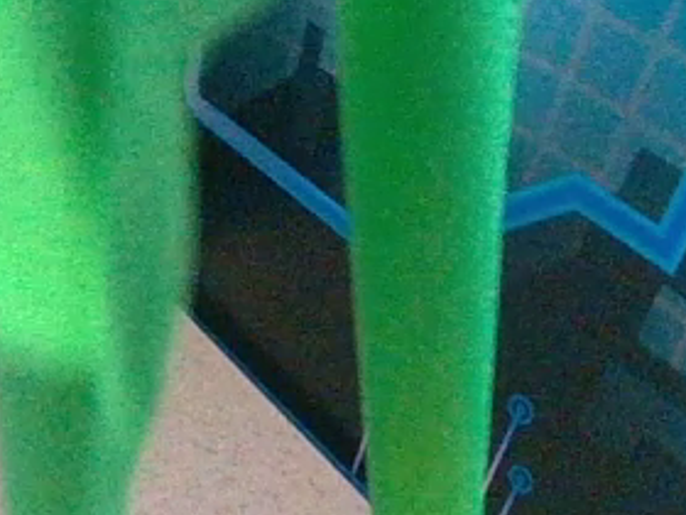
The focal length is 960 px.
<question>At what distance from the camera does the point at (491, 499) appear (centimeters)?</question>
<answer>56.1 cm</answer>
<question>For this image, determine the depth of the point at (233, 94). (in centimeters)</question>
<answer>66.4 cm</answer>
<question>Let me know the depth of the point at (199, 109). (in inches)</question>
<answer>27.4 in</answer>
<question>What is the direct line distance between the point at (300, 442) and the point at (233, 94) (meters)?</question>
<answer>0.239 m</answer>
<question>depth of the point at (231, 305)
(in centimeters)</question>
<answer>71.7 cm</answer>
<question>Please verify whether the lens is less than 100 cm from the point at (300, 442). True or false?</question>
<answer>true</answer>
